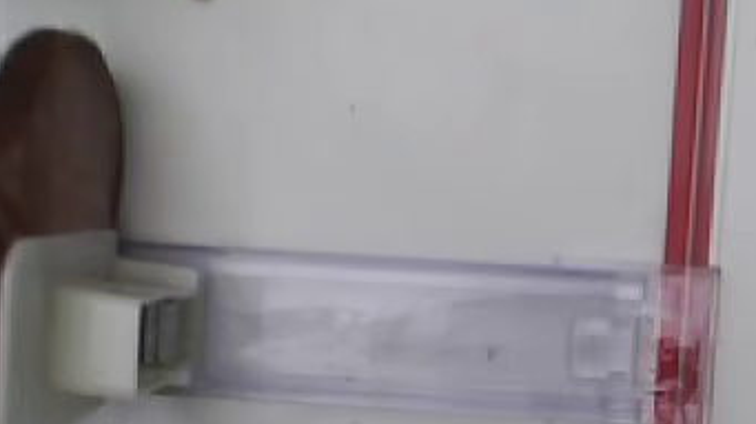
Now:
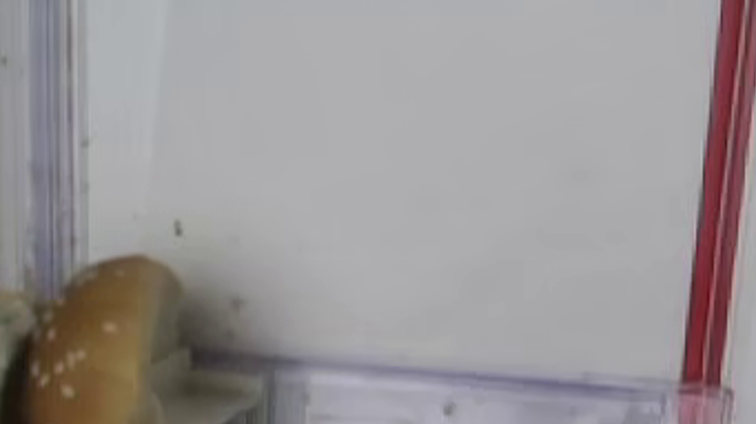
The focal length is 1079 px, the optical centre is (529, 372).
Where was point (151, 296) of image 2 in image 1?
out of view
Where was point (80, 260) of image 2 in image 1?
out of view
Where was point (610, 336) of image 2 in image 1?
out of view
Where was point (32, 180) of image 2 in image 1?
out of view
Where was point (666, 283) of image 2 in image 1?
out of view
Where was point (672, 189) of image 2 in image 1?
out of view
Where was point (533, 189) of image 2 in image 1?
out of view
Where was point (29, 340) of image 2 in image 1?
out of view
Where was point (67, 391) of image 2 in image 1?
out of view
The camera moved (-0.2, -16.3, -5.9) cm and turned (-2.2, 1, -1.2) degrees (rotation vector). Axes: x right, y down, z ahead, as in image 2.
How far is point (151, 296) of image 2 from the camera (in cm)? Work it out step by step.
Match in image 1: out of view, so can't triangulate
Depth ≈ 21.7 cm
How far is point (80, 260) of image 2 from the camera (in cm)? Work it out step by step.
Match in image 1: out of view, so can't triangulate
Depth ≈ 27.2 cm
